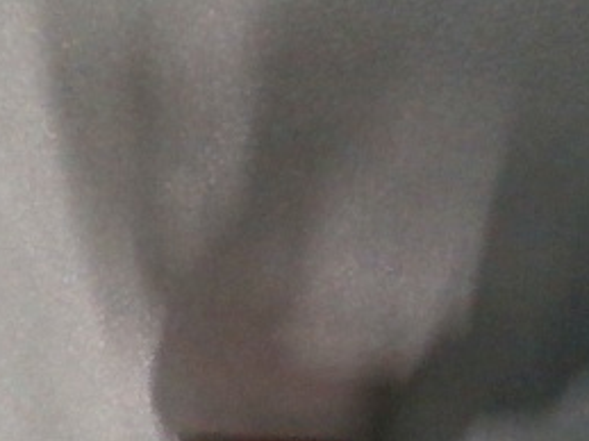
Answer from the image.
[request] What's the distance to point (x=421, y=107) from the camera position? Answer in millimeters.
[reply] 126
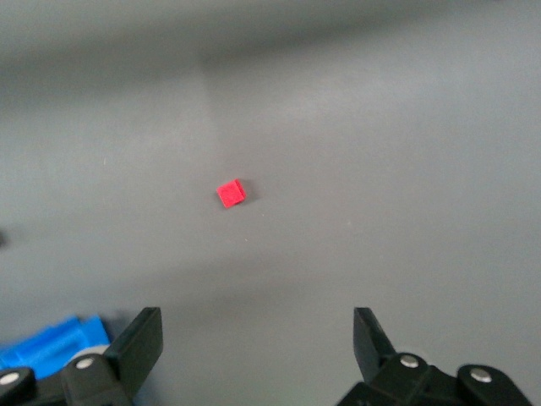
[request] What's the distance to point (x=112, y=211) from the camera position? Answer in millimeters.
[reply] 603
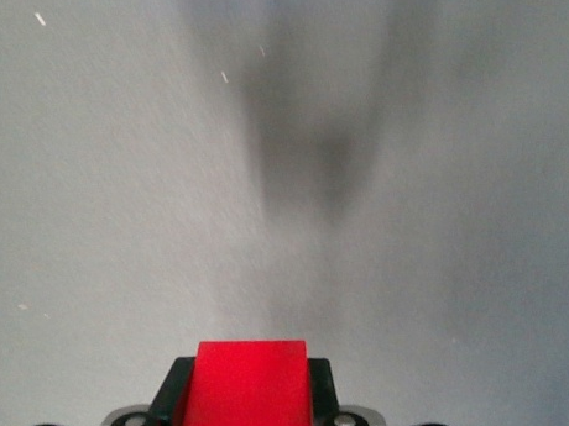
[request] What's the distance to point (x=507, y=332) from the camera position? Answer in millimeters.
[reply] 242
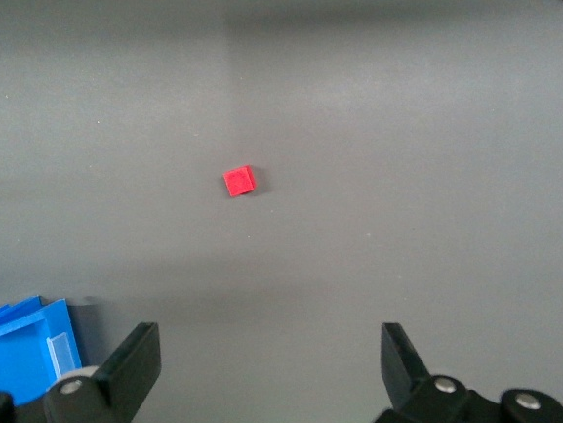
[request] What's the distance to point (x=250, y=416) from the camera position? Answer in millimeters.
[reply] 651
